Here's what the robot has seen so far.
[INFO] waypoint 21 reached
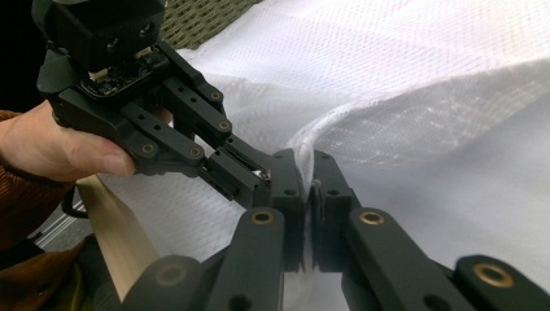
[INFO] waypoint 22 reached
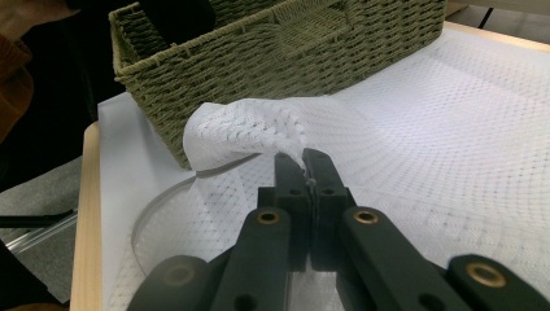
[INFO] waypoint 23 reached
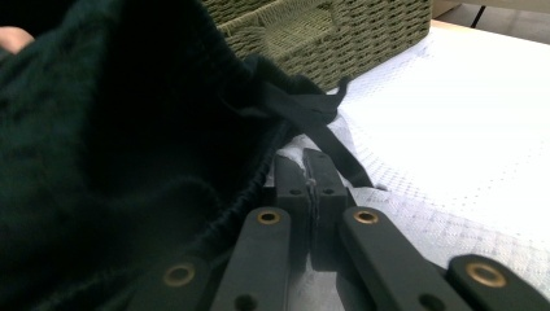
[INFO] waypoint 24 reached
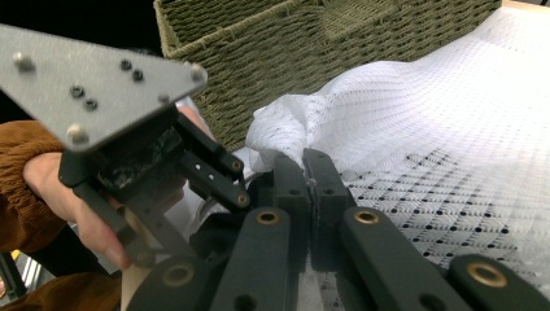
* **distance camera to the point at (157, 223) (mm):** 150
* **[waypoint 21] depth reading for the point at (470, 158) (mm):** 169
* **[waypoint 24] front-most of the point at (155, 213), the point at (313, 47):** point at (155, 213)
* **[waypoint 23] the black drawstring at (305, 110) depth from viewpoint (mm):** 135
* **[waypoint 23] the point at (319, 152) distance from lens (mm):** 123
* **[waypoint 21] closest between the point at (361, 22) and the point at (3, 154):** point at (3, 154)
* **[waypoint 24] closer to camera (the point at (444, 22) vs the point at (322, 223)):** point at (322, 223)
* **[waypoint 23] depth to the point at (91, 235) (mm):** 81
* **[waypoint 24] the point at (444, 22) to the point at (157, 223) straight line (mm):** 356
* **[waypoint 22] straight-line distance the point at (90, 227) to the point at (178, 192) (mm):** 110
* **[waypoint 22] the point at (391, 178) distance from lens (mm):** 237
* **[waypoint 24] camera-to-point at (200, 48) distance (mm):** 246
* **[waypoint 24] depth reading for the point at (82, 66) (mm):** 109
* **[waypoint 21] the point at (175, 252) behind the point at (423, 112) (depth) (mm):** 53
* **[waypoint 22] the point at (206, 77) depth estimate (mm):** 265
